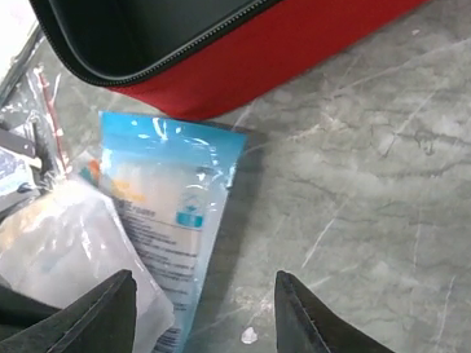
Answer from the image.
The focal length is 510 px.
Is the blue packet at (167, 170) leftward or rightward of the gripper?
left
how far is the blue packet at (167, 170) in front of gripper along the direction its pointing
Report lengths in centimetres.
12.9
